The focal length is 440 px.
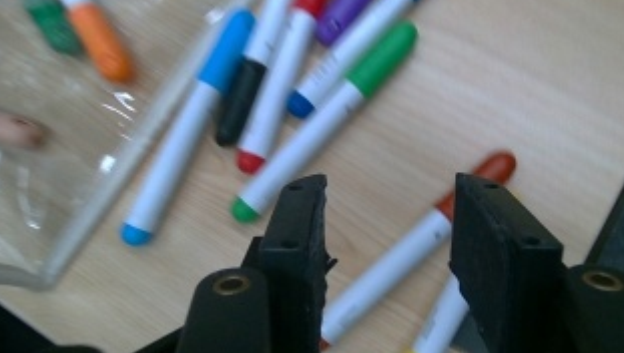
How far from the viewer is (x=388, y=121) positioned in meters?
0.232

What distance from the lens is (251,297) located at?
0.068 m

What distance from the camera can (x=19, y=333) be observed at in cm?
24.2

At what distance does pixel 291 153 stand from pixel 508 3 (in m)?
0.149

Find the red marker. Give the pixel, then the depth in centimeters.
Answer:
(410, 247), 20.6 centimeters

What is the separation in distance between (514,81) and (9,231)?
0.925 ft

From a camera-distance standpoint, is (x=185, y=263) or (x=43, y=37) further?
(x=43, y=37)

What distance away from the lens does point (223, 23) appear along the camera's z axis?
0.244 m

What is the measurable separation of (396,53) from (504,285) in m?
0.174

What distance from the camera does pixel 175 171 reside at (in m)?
0.229

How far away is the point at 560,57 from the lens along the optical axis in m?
0.226

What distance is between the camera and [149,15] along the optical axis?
259 mm

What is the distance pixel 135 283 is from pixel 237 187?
0.234ft

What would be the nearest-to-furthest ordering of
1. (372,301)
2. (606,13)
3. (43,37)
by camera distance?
1. (372,301)
2. (606,13)
3. (43,37)

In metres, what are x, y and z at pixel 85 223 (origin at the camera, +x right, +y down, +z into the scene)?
(-0.117, 0.025, 0.237)

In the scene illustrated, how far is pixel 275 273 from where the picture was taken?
0.074 meters

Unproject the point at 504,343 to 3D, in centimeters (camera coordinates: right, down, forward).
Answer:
(3.3, 2.9, 7.1)

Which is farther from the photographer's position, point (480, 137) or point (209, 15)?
point (209, 15)
